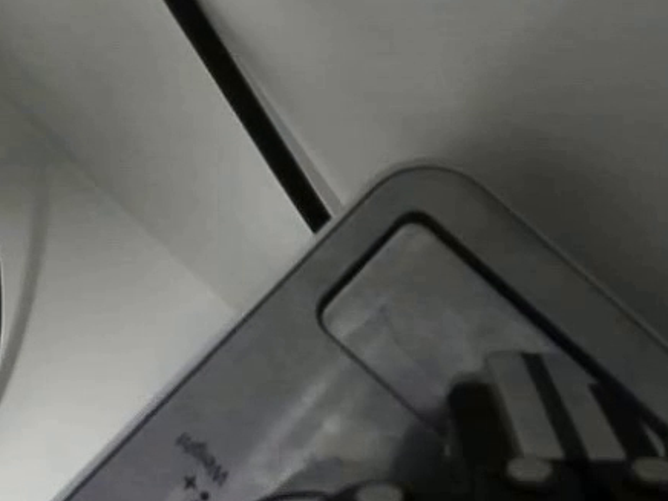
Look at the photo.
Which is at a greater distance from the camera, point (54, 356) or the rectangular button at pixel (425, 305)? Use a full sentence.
Of point (54, 356) and the rectangular button at pixel (425, 305), the more remote from the camera is point (54, 356).

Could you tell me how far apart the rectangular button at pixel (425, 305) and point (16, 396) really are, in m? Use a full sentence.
Measured point to point, the rectangular button at pixel (425, 305) and point (16, 396) are 0.348 metres apart.

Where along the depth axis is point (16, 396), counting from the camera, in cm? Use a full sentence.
From the viewpoint of this photo, point (16, 396) is 48.3 centimetres away.

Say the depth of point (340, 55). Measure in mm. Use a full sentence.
The camera sees point (340, 55) at a depth of 229 millimetres.

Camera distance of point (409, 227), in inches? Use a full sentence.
Along the camera's viewing axis, point (409, 227) is 7.3 inches out.

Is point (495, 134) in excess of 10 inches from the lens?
No.

